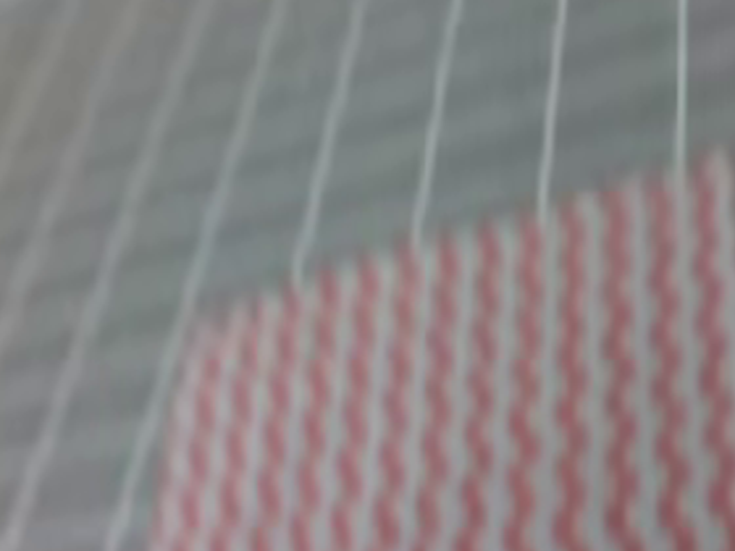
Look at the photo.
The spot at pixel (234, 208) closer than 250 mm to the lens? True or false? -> false
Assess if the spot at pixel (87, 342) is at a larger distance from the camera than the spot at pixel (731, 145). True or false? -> true
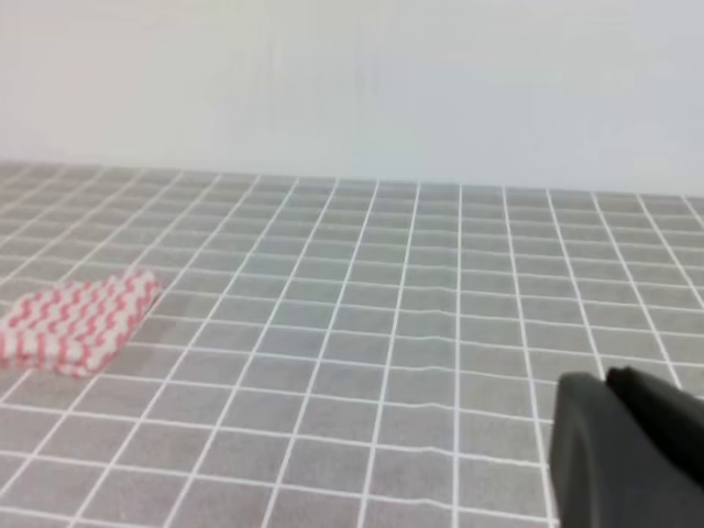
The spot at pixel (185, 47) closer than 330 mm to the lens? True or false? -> false
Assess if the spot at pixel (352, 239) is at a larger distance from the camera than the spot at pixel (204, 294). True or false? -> true
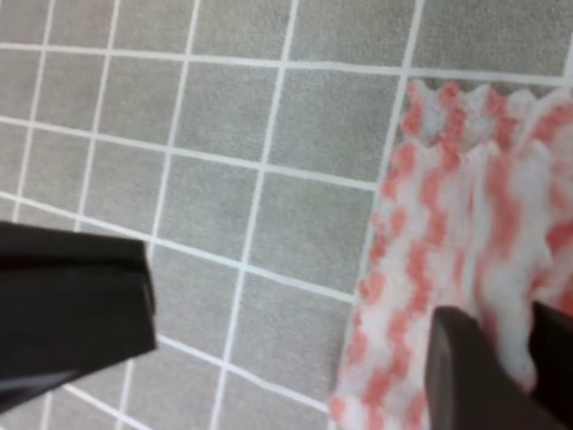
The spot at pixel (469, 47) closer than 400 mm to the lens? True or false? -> true
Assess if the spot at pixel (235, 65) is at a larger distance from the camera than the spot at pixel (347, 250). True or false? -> true
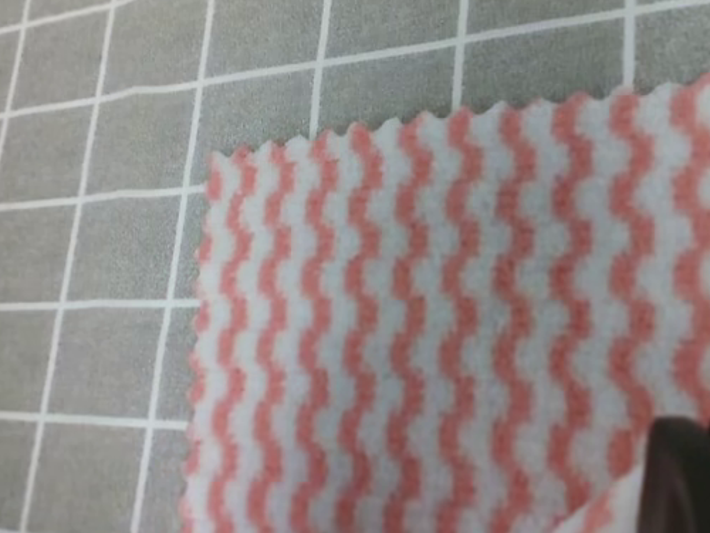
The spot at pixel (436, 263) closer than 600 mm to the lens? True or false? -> true
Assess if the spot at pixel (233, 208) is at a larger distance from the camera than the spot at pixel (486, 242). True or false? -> true
